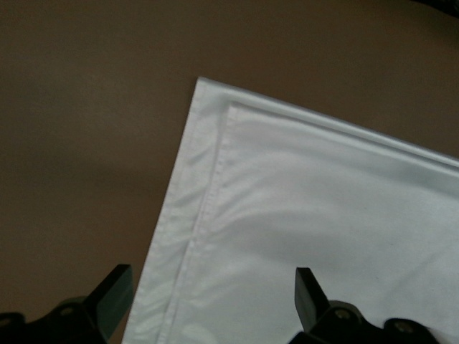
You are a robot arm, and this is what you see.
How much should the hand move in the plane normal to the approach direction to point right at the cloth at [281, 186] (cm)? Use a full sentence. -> Aligning the claw with the cloth at [281, 186] in the end effector's frame takes 7.0cm right and 3.3cm up.
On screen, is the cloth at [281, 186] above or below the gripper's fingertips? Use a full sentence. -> The cloth at [281, 186] appears above the gripper's fingertips in the camera image.
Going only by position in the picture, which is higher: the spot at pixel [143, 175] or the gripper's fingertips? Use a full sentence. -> In the picture, the spot at pixel [143, 175] appears higher than the gripper's fingertips.
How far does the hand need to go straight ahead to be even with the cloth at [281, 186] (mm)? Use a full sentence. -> Only counting the approach direction, the cloth at [281, 186] is forward of the fingertip plane by 174mm.
